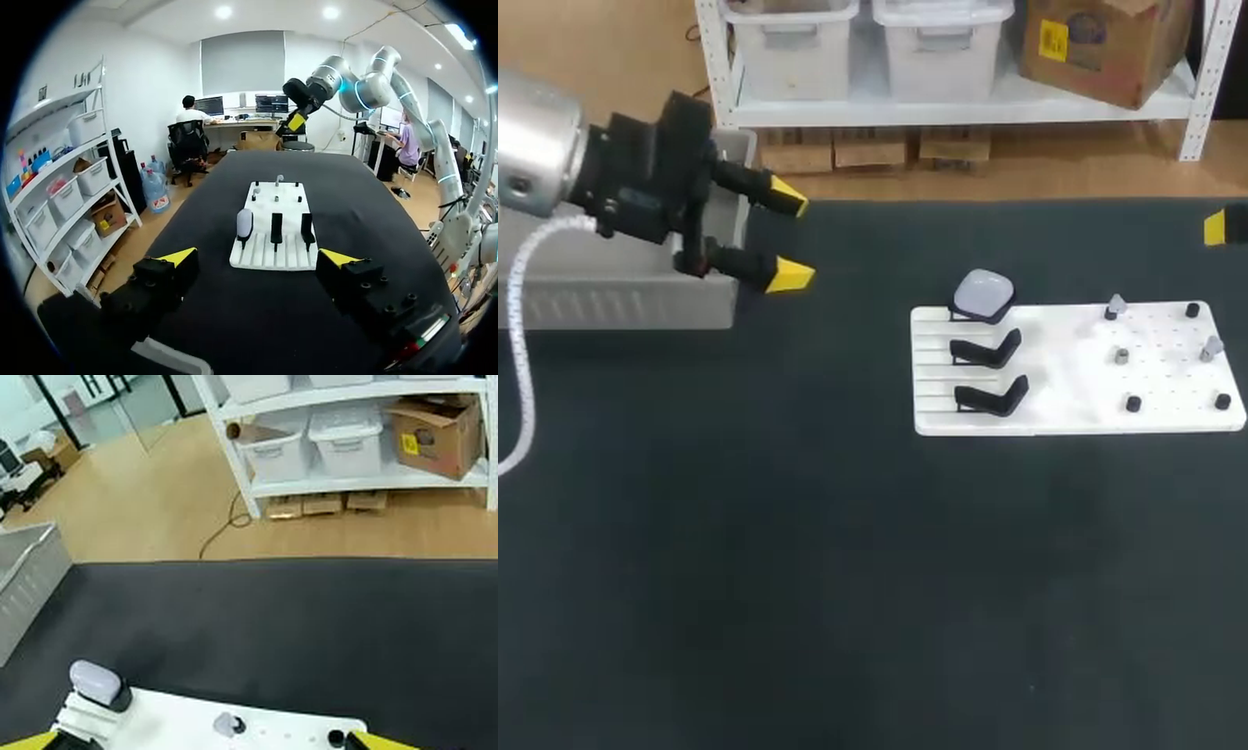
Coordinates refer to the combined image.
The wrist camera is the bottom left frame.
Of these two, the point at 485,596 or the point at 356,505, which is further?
the point at 356,505

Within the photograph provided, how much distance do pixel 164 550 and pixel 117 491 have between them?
106.2 cm

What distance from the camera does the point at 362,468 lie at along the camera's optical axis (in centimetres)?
153.1

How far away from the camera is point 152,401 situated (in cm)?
344.1

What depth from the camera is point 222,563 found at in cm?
45.4

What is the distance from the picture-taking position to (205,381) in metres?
1.41

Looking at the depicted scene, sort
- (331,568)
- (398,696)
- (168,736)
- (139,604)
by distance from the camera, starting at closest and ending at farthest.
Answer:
(398,696)
(168,736)
(331,568)
(139,604)

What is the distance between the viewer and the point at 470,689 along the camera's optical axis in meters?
0.24

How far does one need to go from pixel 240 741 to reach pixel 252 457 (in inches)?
59.32

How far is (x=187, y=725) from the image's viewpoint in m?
0.29

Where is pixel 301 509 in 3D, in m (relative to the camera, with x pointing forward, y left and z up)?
(1.738, -0.240, 0.246)

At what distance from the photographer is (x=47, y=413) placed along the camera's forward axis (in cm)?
374.9

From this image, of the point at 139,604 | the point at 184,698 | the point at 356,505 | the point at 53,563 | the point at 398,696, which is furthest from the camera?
the point at 356,505

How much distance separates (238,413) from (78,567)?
3.732 ft

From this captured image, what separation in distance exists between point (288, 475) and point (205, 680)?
1.46 m

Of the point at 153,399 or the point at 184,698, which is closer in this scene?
the point at 184,698

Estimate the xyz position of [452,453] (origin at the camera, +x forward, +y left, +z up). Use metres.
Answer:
(1.298, -0.795, 0.441)

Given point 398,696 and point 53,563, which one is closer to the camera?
point 398,696

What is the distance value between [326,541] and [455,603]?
1285 millimetres

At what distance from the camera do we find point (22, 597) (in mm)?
479

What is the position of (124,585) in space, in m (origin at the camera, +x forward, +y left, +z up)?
(0.486, 0.164, -0.028)

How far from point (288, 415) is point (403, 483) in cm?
61.4

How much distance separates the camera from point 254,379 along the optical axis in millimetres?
1368
